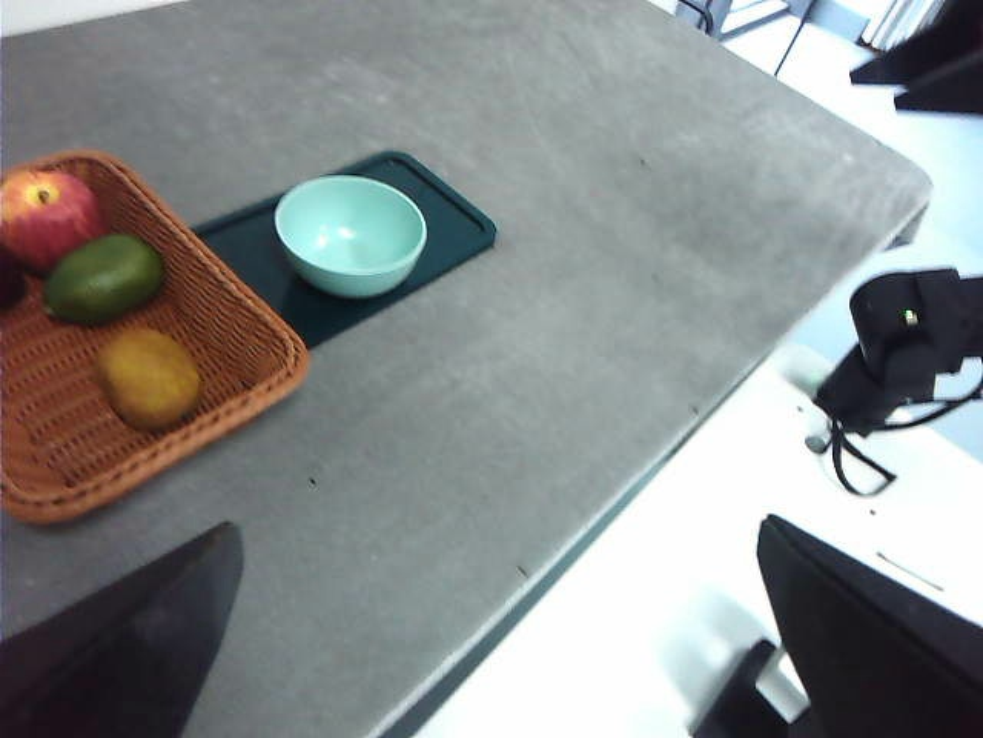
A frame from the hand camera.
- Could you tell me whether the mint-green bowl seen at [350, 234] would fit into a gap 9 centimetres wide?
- no
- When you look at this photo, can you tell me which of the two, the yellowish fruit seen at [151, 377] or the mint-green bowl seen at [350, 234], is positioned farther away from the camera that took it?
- the mint-green bowl
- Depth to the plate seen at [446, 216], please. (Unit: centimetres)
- 68.9 centimetres
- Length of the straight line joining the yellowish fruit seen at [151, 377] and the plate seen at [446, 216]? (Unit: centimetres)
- 33.3 centimetres
